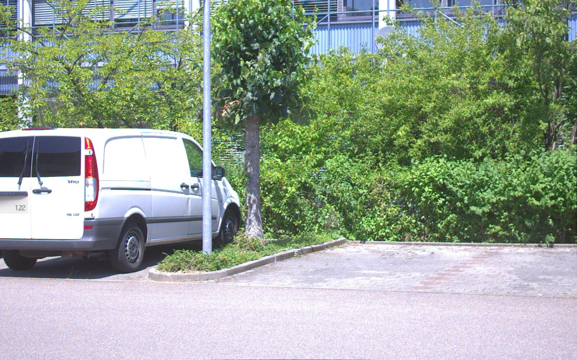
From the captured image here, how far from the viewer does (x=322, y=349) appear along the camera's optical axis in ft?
27.3

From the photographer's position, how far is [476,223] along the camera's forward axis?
1628 cm

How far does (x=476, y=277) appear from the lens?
1229 centimetres

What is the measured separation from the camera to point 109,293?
38.3 feet

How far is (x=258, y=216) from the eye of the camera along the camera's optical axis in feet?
47.6

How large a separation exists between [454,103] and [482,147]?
2.94ft

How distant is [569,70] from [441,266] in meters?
4.53

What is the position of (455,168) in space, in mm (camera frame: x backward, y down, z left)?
(-16466, -133, -2699)

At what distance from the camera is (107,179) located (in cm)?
1274

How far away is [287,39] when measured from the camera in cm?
1409

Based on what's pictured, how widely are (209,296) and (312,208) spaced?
21.2 feet

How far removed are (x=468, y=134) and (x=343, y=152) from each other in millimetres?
2754

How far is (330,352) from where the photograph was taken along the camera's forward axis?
26.8 feet

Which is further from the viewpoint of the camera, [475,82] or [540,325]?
[475,82]

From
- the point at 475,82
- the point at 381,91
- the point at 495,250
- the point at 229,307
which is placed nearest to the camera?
the point at 229,307

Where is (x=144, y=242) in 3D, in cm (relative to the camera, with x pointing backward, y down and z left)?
(-1346, 86, 186)

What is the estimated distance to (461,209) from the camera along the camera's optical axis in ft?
54.3

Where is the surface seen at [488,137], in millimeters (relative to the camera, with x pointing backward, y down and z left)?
(-17209, -640, -3369)

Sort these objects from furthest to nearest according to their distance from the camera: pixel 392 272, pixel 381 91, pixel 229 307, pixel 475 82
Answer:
pixel 381 91, pixel 475 82, pixel 392 272, pixel 229 307

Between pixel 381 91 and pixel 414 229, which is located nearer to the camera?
pixel 414 229

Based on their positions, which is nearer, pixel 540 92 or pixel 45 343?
pixel 45 343

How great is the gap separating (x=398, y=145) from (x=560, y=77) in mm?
3132

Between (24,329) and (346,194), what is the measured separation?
853 cm
